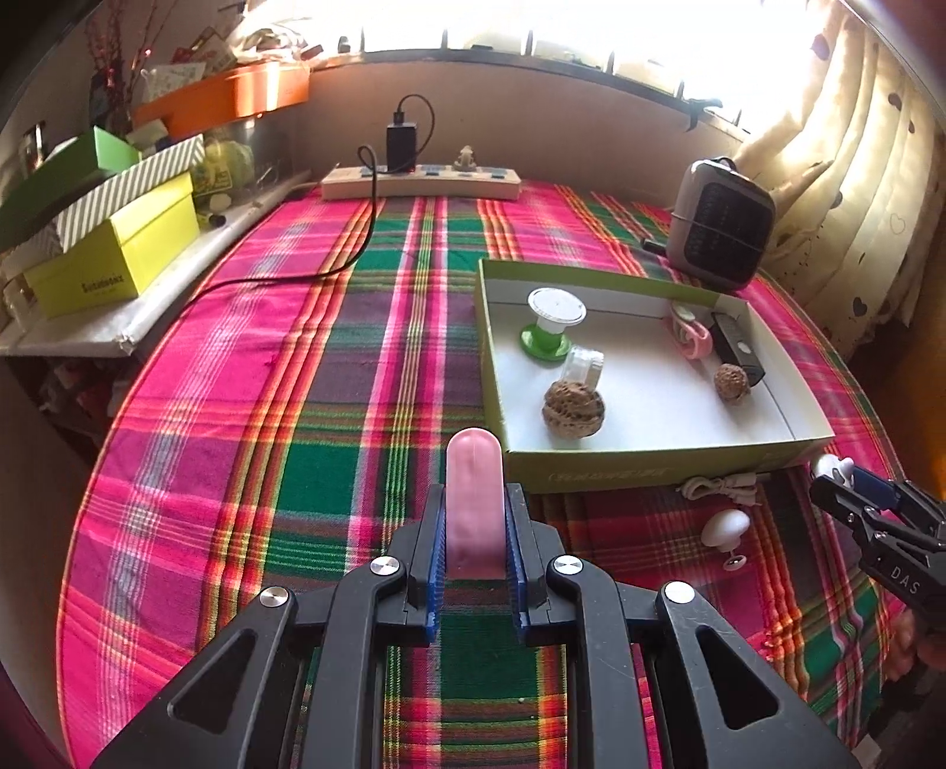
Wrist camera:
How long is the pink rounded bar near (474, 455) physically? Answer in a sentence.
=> The true length of the pink rounded bar near (474, 455), not its pixel size, is 1.9 inches.
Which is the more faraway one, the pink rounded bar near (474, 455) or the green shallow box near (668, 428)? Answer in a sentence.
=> Of the pair the pink rounded bar near (474, 455) and the green shallow box near (668, 428), the one farther out is the green shallow box.
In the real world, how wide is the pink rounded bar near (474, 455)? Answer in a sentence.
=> In reality, the pink rounded bar near (474, 455) is 0.7 inches wide.
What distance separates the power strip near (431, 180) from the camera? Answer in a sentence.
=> Judging by eye, the power strip near (431, 180) is 15.1 inches from the camera.
